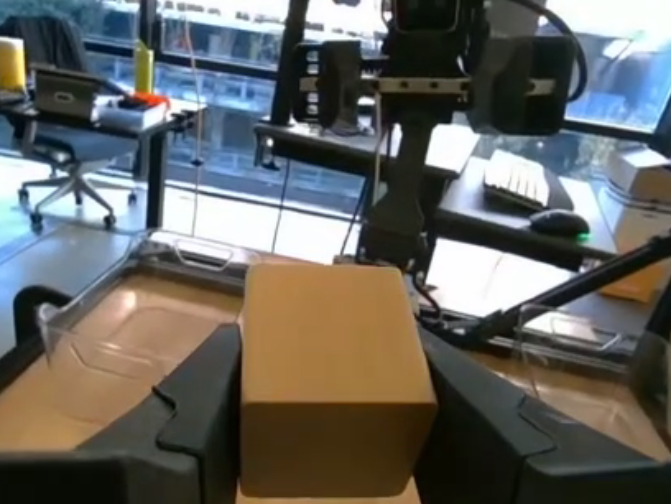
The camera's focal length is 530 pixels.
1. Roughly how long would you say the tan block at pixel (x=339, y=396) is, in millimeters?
42 millimeters.
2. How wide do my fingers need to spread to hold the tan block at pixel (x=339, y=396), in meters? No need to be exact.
0.03 meters.
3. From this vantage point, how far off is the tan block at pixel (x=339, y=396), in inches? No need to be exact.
3 inches.
